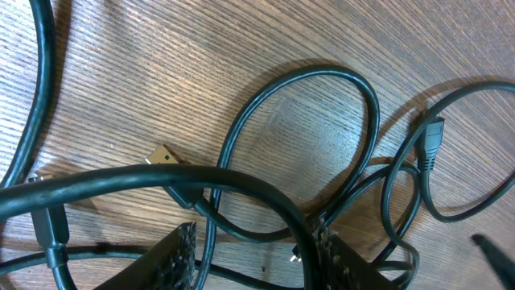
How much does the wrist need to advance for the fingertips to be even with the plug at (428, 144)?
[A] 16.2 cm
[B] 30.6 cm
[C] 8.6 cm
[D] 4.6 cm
[C]
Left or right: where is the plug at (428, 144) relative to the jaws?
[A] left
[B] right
[B]
